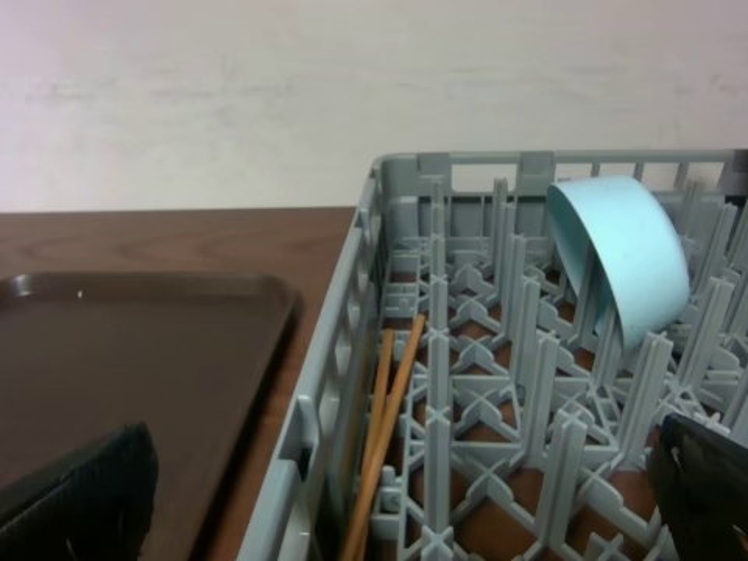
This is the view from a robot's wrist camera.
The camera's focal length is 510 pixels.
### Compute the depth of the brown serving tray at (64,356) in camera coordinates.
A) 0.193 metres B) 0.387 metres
B)

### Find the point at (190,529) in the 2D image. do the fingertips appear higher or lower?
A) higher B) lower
A)

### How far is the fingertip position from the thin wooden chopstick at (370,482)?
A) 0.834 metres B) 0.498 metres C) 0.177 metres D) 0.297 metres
C)

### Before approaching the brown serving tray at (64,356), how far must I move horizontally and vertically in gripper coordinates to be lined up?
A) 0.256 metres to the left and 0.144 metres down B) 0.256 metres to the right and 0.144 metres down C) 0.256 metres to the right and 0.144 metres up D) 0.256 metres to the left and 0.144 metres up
A)

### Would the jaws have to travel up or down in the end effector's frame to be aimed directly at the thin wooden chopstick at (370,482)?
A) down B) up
A)

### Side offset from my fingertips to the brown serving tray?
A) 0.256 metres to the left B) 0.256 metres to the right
A)

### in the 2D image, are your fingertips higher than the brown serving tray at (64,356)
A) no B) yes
A)

